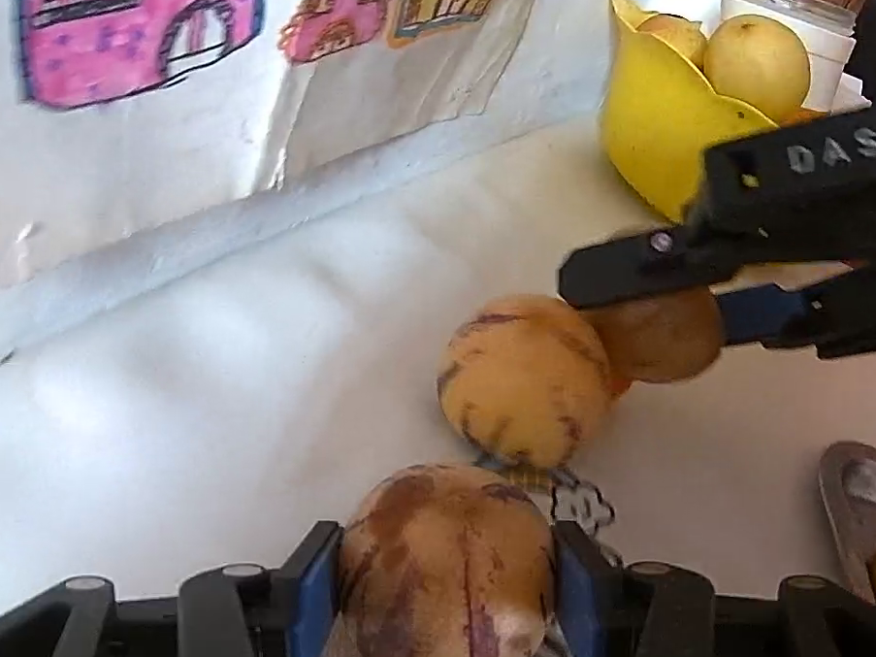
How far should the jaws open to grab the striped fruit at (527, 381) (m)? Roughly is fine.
0.05 meters.
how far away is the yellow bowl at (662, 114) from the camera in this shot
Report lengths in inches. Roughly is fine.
14 inches.
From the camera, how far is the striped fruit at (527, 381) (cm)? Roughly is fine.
20 centimeters.
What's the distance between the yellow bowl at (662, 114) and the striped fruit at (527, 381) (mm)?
232 millimeters.
